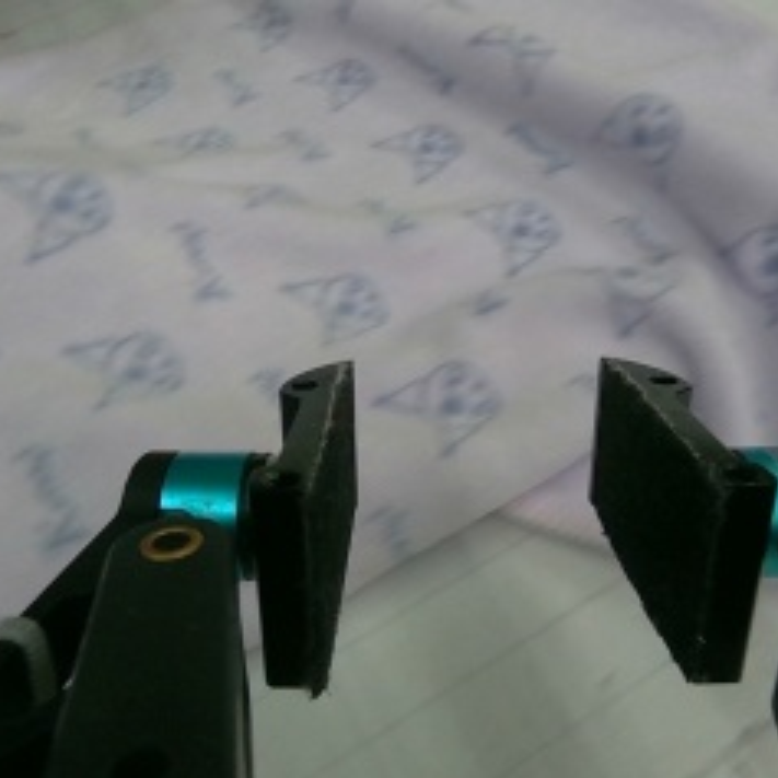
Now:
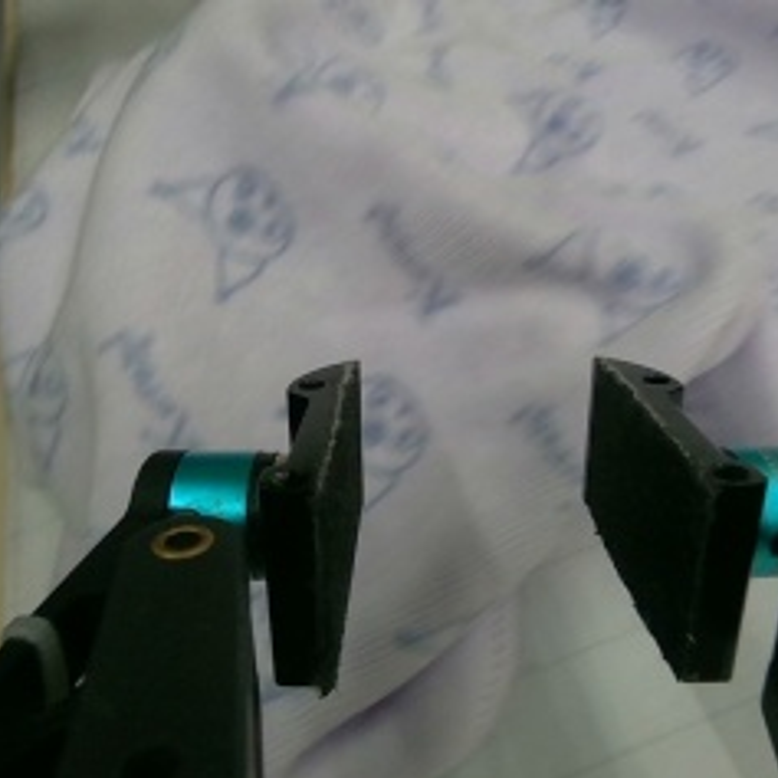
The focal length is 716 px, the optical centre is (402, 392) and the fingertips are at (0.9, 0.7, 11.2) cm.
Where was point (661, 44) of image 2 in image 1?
[315, 60]
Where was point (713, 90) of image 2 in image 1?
[351, 105]
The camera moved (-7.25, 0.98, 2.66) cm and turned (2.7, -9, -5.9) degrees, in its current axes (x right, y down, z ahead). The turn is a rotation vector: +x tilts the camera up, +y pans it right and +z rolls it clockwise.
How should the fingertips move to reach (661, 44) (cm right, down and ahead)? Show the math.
Same point in image 1: (315, 60)
Lens distortion: small
Without the rotation = (315, 60) rotated by (-2.7, 9, 5.9) degrees = (460, 100)
Disparity in x = 460 - 661 = -201 px
Pixels from centre = 460 - 402 = 58 px
Depth = (focal length * move right - pixels from centre * move ahead) / disparity = (716 * (-7.25) - 58 * 2.66) / (-201) = (-5191 - 154.28) / (-201) = -5345.28 / (-201) = 26.6 cm
Right of the camera ~ 9.7 cm
Down from the camera ~ -13.1 cm
Offset = (right, down, depth) - fingertips = (9.7, -13.1, 26.6) - (0.9, 0.7, 11.2) = (8.8, -13.8, 15.4) cm
Is that point where the fingertips would close? no
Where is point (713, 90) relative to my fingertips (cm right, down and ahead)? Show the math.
Same point in image 1: (351, 105)
Lens distortion: small
Without the rotation = (351, 105) rotated by (-2.7, 9, 5.9) degrees = (491, 144)
Disparity in x = 491 - 713 = -222 px
Pixels from centre = 491 - 402 = 89 px
Depth = (focal length * move right - pixels from centre * move ahead) / disparity = (716 * (-7.25) - 89 * 2.66) / (-222) = (-5191 - 236.74) / (-222) = -5427.74 / (-222) = 24.4 cm
Right of the camera ~ 10.7 cm
Down from the camera ~ -10.5 cm
Offset = (right, down, depth) - fingertips = (10.7, -10.5, 24.4) - (0.9, 0.7, 11.2) = (9.8, -11.2, 13.2) cm
Is that point where the fingertips would close? no
